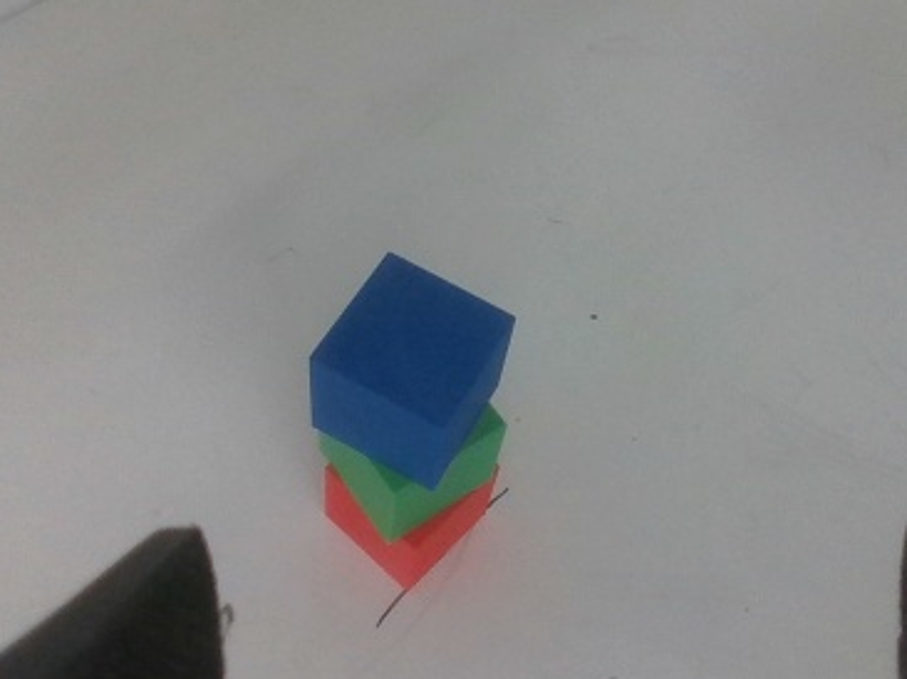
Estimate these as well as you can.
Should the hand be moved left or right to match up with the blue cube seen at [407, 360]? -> Left.
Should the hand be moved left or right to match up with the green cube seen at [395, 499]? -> Left.
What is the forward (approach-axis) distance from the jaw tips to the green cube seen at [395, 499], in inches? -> About 10.1 inches.
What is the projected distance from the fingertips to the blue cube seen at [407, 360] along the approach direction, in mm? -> About 240 millimetres.
